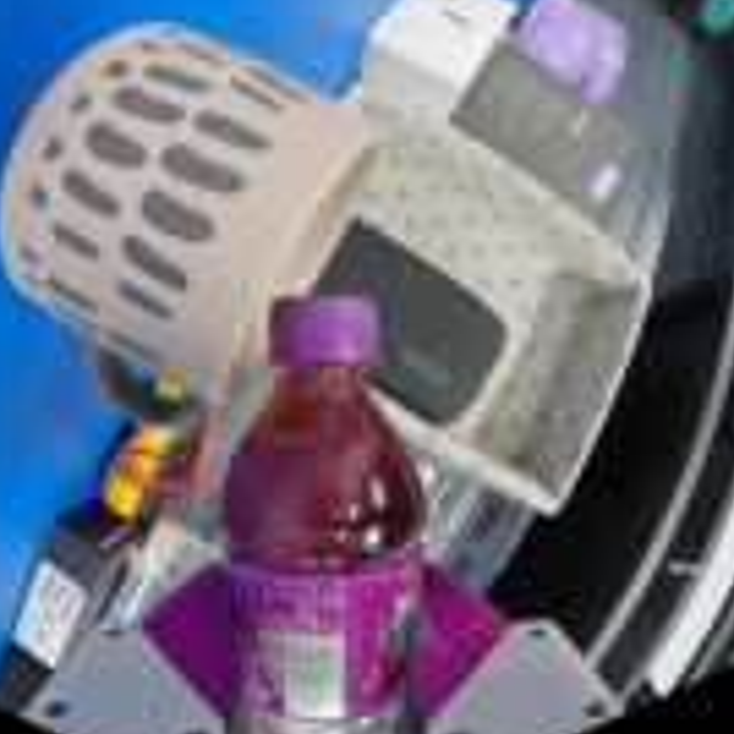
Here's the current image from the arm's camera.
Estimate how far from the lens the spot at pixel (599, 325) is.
0.448 metres
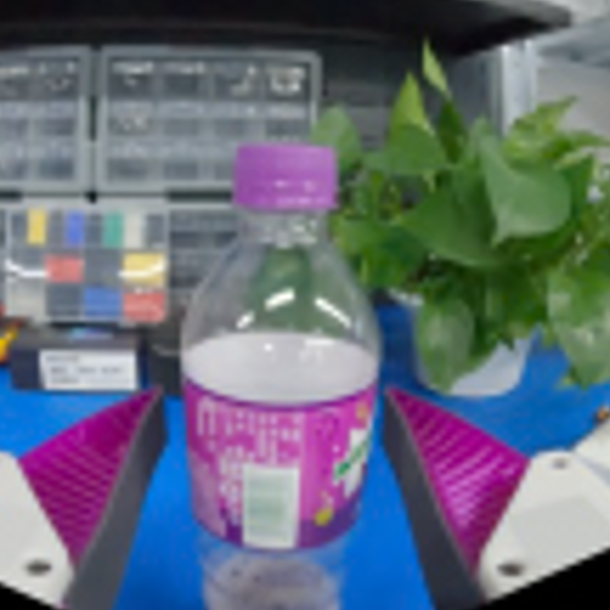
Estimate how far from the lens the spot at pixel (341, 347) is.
0.129 metres
